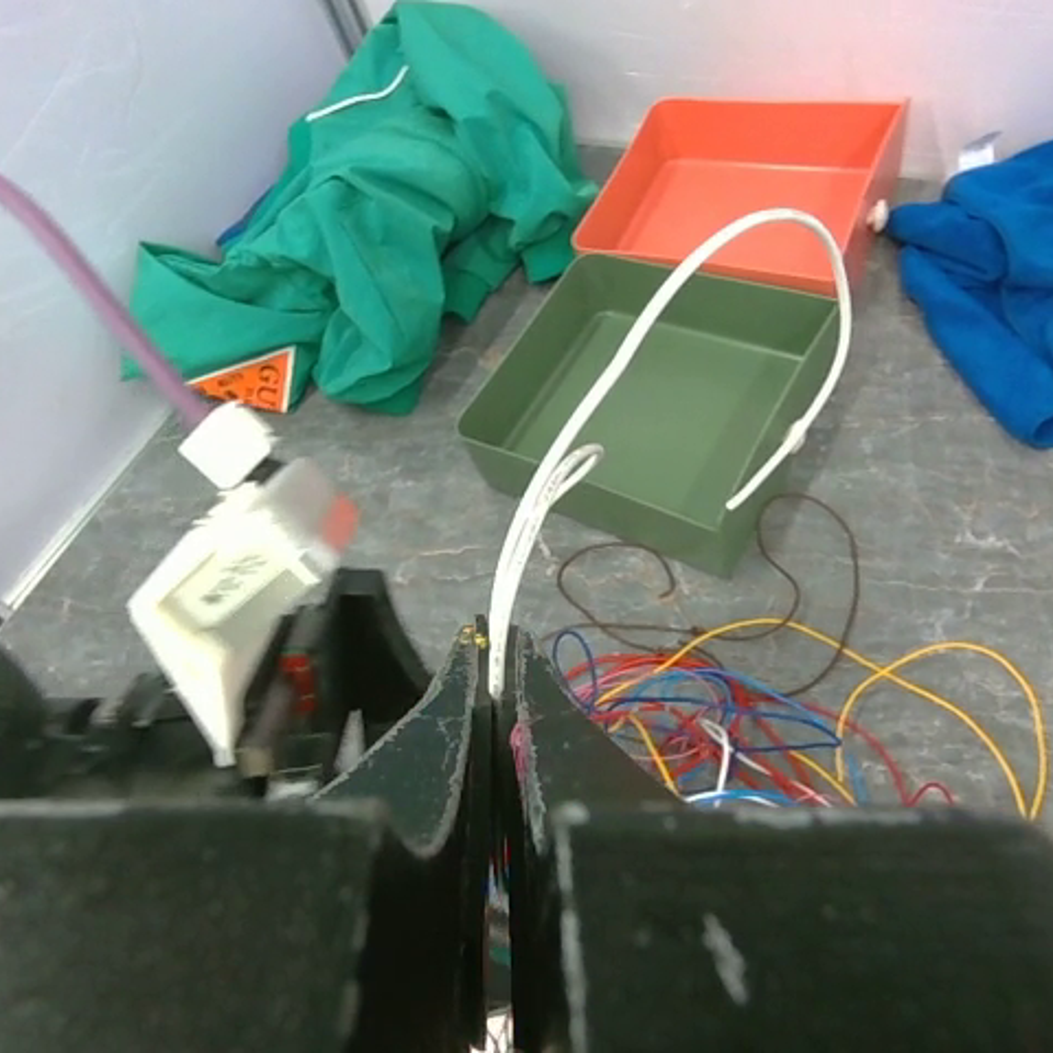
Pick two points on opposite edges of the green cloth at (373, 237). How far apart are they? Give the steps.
Actual size ≈ 32.2 cm
Edges: (245, 359), (542, 79)
Apparent size = √((542 − 245)² + (359 − 79)²) = 408 px
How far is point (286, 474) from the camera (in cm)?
22.9
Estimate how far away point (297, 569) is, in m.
0.22
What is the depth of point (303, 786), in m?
0.23
